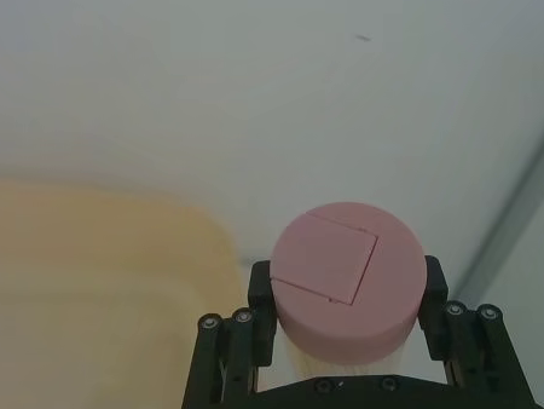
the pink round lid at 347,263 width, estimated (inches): 2
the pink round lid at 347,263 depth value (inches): 6
